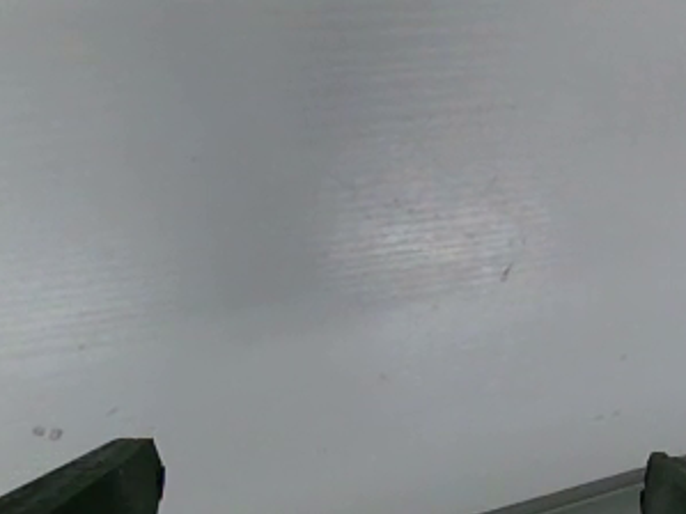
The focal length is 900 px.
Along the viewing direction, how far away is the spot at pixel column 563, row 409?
0.358 m
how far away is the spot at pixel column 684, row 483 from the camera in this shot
0.119 m
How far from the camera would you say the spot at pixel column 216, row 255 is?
0.289 m
